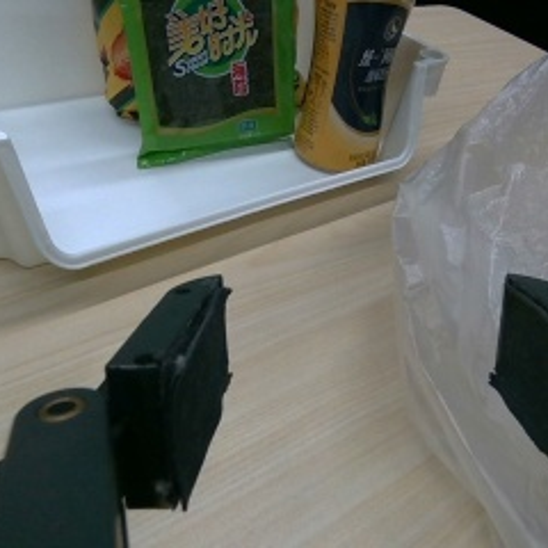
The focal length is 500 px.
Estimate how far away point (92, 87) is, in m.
0.368
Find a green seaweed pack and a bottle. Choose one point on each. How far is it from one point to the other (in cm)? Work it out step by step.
Green seaweed pack: pixel (211, 46), depth ~ 30.0 cm
Bottle: pixel (359, 28), depth ~ 28.0 cm
Gap in the image plane ~ 8.9 cm
Depth gap = 30.0 - 28.0 = 2.0 cm
Straight-line distance = sqrt(gap in the image plane**2 + depth gap**2) = sqrt(8.9**2 + 2.0**2) = 9.1 cm
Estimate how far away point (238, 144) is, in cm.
34.1
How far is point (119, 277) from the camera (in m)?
0.253
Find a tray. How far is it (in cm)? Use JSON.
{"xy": [5, 140], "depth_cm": 18.8}
